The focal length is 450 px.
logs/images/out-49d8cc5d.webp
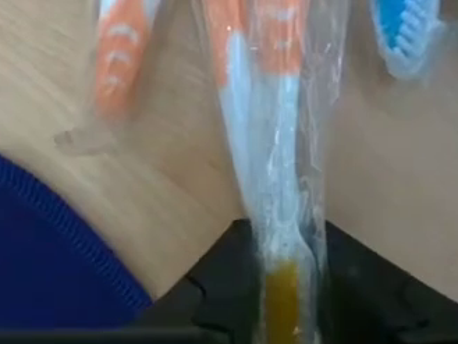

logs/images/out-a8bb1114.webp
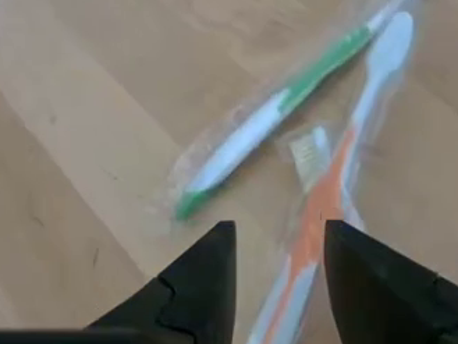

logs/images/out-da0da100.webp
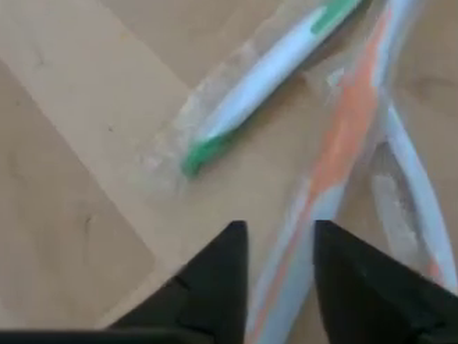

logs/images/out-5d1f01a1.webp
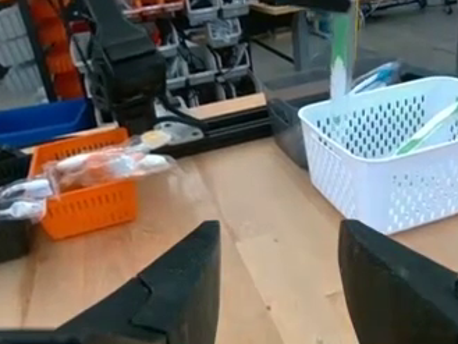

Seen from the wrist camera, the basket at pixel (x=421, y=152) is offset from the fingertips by 14cm right.
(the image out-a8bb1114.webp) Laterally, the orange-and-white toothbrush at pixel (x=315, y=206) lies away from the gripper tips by 2cm right.
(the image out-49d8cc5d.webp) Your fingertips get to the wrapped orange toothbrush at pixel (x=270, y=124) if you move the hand 0cm left, 3cm up and 0cm back.
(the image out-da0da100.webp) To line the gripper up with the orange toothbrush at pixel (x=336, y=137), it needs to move 2cm right.
